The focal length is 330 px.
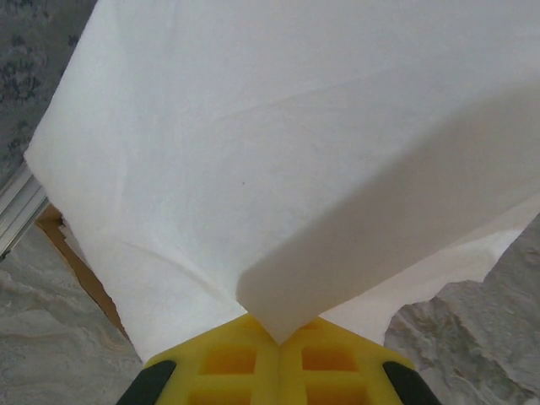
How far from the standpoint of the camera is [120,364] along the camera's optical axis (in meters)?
0.306

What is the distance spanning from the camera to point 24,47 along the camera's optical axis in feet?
0.841

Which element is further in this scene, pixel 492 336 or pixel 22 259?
pixel 492 336

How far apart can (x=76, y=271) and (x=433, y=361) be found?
1.140ft

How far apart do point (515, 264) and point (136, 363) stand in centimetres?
40.0

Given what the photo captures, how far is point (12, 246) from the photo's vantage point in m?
0.301

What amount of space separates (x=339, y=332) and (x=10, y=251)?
13.47 inches

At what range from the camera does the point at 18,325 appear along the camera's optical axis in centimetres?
29.8

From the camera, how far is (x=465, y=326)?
344 mm

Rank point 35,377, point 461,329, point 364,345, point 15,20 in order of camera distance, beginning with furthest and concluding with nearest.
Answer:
point 461,329, point 35,377, point 15,20, point 364,345

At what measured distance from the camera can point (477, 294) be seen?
34.6 cm

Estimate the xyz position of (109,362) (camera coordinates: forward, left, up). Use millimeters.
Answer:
(305, 154, -149)

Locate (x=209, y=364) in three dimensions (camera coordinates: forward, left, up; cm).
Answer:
(6.7, 1.3, -3.3)

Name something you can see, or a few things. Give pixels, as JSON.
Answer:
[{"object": "white napkin", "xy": [278, 169]}]

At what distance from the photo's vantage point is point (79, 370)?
0.303 m

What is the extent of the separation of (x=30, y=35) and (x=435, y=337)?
1.491ft

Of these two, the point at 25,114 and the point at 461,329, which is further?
the point at 461,329

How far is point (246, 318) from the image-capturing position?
82 mm
